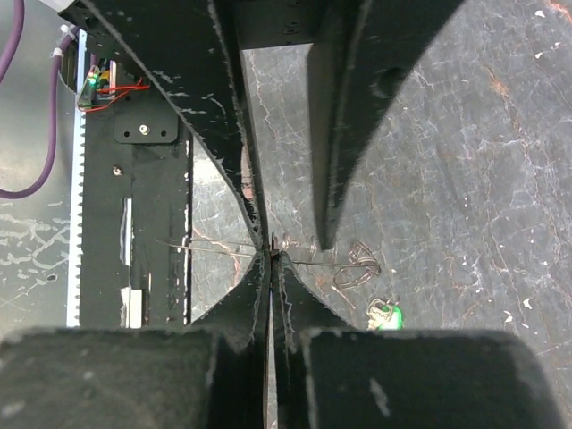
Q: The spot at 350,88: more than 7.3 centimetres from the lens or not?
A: Yes
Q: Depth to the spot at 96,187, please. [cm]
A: About 40.8 centimetres
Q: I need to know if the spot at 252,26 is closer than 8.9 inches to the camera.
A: Yes
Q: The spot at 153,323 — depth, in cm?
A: About 40.0 centimetres
